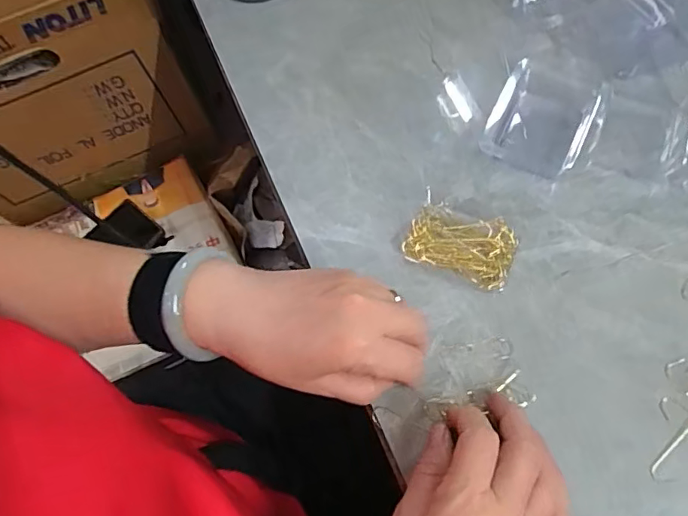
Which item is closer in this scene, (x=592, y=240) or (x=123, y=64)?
(x=592, y=240)

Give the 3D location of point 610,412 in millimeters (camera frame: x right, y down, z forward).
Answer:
(167, 97, 316)

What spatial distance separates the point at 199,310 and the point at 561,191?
0.267 meters

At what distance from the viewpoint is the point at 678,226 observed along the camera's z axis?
357 millimetres

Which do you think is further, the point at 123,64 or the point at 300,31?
the point at 123,64

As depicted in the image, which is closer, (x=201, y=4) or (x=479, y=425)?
(x=479, y=425)

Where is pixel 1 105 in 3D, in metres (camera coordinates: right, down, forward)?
(-0.381, -0.170, 0.615)

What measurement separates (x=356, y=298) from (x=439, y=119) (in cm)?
20.0

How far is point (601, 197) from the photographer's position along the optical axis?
0.375 metres

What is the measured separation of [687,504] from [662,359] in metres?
0.085

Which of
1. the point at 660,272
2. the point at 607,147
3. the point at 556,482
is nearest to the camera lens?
the point at 556,482

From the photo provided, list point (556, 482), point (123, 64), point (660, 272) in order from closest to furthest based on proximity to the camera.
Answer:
point (556, 482) → point (660, 272) → point (123, 64)

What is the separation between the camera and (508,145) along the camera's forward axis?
0.397 metres

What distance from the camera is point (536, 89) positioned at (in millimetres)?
411

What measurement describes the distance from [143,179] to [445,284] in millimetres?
551

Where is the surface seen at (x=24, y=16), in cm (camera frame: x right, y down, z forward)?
(-31.2, -23.6, 54.1)

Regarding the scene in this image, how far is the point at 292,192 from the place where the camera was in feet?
1.328

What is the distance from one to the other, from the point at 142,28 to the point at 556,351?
0.552 meters

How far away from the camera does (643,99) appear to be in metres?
0.403

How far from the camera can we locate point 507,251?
0.352 m

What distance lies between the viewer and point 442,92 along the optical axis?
42.3cm

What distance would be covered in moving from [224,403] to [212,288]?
21.6cm

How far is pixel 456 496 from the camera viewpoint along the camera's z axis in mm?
260
